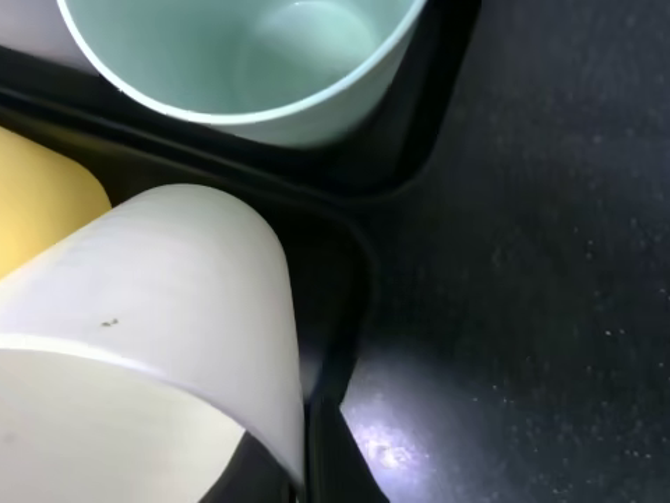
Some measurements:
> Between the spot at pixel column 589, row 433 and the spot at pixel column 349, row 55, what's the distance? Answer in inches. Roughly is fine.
6 in or so.
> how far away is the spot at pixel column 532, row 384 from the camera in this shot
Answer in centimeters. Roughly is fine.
Roughly 17 cm.
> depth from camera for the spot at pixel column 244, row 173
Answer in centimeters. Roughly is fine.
Roughly 17 cm from the viewpoint.
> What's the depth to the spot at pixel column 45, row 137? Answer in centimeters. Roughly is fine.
That's 17 cm.
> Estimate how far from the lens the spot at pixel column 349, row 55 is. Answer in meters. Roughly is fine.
The camera is 0.17 m from the spot at pixel column 349, row 55.
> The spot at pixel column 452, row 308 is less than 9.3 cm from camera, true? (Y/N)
N
